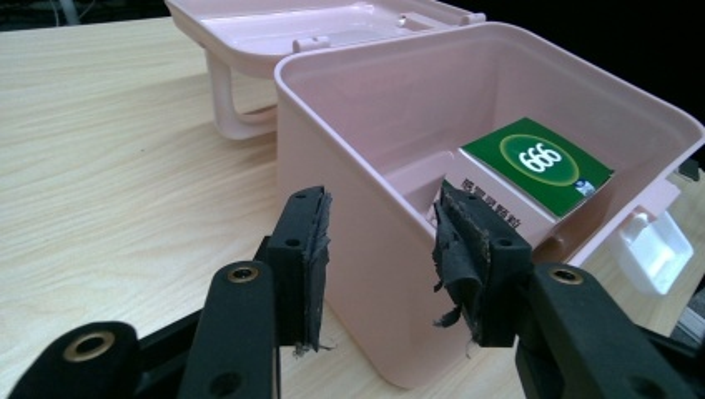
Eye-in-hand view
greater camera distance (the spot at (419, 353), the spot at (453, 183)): the spot at (453, 183)
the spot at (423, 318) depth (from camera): 15.7 cm
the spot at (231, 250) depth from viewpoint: 25.1 cm
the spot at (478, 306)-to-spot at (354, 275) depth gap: 11.0 cm
